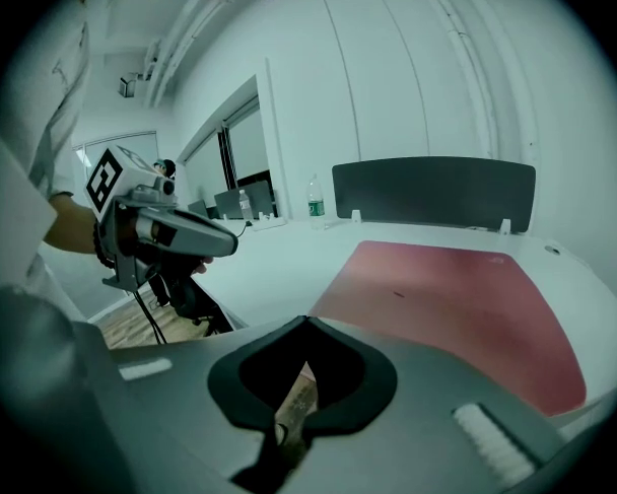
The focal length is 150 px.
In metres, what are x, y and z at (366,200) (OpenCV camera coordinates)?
(0.239, -0.191, 0.590)

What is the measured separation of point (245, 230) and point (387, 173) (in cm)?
74.9

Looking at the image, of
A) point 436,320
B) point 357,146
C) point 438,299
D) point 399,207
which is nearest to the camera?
point 436,320

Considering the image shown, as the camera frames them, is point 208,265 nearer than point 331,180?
Yes

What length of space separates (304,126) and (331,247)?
0.686 metres

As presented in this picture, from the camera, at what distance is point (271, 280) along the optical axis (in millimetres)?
343

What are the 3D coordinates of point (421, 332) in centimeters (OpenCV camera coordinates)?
(15.2, 11.6, 16.5)

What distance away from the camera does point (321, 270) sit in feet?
1.162

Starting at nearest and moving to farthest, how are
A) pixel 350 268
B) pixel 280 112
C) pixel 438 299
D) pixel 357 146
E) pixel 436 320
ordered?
1. pixel 436 320
2. pixel 438 299
3. pixel 350 268
4. pixel 357 146
5. pixel 280 112

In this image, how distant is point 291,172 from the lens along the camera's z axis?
0.852 metres

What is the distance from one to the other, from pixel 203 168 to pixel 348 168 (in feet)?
6.577

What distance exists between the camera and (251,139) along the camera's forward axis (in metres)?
1.119

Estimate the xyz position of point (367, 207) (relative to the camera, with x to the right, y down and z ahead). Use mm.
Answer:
(246, -164, 600)

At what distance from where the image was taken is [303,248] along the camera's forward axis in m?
0.489

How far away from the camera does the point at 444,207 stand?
0.431m

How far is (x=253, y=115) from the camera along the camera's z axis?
3.304 ft

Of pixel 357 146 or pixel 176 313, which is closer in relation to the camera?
pixel 357 146

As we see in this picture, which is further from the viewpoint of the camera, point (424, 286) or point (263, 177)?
point (263, 177)

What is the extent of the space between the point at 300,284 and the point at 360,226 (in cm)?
39.2

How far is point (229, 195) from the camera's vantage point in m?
1.132

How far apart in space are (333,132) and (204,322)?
5.807 ft

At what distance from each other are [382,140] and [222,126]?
5.051 ft

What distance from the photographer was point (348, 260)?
0.376 m
